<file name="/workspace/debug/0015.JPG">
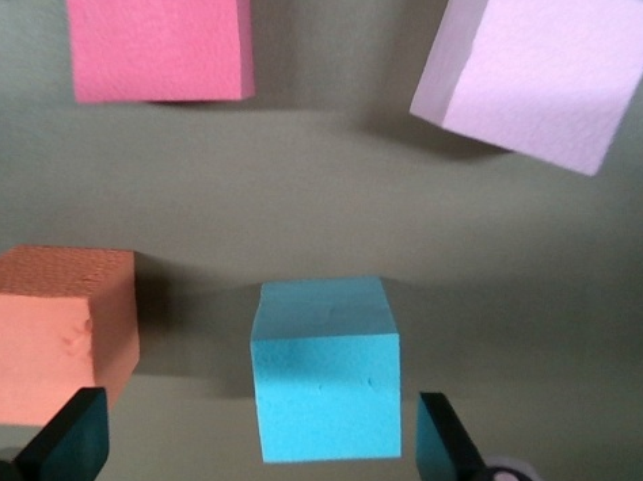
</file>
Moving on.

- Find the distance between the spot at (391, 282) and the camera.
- The camera is separated from the spot at (391, 282) by 26.9 centimeters.
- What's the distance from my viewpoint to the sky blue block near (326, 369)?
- From where the picture was taken, the sky blue block near (326, 369) is about 21.3 centimeters away.
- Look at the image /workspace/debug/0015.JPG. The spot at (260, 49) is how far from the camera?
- The depth at the spot at (260, 49) is 23.2 centimeters.
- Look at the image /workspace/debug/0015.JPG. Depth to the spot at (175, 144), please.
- The range from the camera to the spot at (175, 144) is 24.4 centimeters.
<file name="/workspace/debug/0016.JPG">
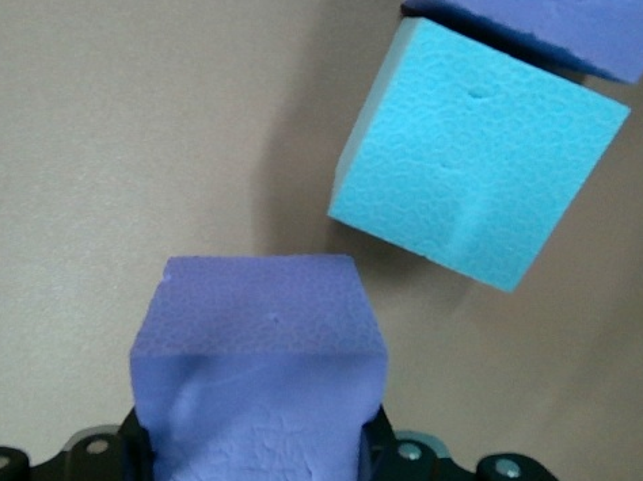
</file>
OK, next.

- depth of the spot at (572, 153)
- From the lens, the spot at (572, 153) is about 14.5 centimeters away.
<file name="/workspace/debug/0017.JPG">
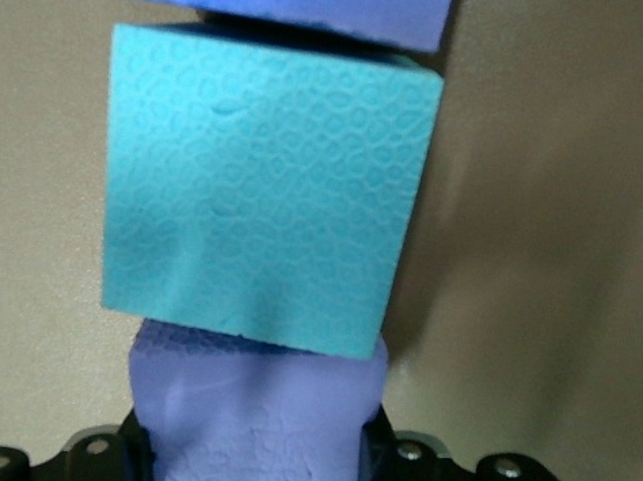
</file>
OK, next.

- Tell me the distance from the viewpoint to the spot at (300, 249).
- The estimated depth of the spot at (300, 249) from the camera is 10.7 centimeters.
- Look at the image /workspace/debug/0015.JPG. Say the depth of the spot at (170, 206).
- The camera sees the spot at (170, 206) at a depth of 25.3 centimeters.
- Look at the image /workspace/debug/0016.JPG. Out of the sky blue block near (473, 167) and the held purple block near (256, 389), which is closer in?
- Between the sky blue block near (473, 167) and the held purple block near (256, 389), the one that comes first in depth is the held purple block.
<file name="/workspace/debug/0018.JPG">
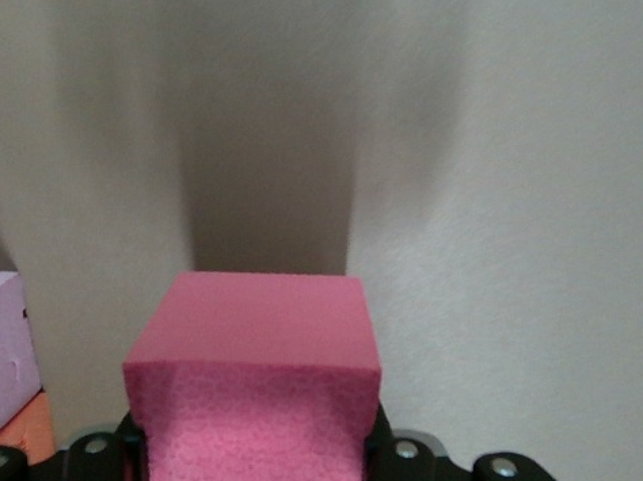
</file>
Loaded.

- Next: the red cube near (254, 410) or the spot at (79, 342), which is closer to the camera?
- The nearer to the camera, of the red cube near (254, 410) and the spot at (79, 342), is the red cube near (254, 410).
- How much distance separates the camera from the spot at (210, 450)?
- The spot at (210, 450) is at a depth of 12.4 centimeters.
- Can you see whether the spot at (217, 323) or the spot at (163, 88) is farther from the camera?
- Comparing the spot at (217, 323) with the spot at (163, 88), the object at greater depth is the spot at (163, 88).
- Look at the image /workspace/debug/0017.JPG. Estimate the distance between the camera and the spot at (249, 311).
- The z-distance from the camera to the spot at (249, 311) is 11.1 centimeters.
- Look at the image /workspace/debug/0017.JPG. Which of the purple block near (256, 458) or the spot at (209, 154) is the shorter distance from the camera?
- Looking at the purple block near (256, 458) and the spot at (209, 154), the camera sits closer to the spot at (209, 154).
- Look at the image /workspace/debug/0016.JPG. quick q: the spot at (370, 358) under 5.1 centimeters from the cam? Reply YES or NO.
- NO
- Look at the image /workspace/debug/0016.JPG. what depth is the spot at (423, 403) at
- The spot at (423, 403) has a depth from the camera of 25.1 centimeters.
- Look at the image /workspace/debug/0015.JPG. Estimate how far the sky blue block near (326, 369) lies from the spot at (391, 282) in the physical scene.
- A string stretched from the spot at (391, 282) to the sky blue block near (326, 369) would measure 7.3 centimeters.
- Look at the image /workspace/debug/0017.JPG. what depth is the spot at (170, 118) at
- The camera sees the spot at (170, 118) at a depth of 9.7 centimeters.
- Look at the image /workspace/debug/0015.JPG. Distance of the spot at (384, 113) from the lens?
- The estimated depth of the spot at (384, 113) from the camera is 24.3 centimeters.
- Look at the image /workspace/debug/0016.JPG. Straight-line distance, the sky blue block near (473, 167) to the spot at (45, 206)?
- The actual distance between the sky blue block near (473, 167) and the spot at (45, 206) is close to 16.8 centimeters.
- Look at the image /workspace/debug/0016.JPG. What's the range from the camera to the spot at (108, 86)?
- The camera sees the spot at (108, 86) at a depth of 18.9 centimeters.
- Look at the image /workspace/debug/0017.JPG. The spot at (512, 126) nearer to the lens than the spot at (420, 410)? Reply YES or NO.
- YES
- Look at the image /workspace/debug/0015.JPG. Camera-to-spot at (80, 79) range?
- The spot at (80, 79) appears at a camera distance of 17.7 centimeters.
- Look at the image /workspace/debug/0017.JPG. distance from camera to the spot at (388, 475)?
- The spot at (388, 475) is at a depth of 10.7 centimeters.
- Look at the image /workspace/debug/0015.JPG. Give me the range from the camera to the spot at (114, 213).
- The distance between the lens and the spot at (114, 213) is 25.3 centimeters.
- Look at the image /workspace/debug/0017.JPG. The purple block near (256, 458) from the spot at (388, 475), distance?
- Taking depth into account, the purple block near (256, 458) and the spot at (388, 475) are 4.0 centimeters apart.
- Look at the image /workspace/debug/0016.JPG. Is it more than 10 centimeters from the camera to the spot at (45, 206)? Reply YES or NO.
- YES
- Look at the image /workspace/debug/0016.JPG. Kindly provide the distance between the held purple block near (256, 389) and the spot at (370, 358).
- The vector from the held purple block near (256, 389) to the spot at (370, 358) has a length of 2.8 centimeters.
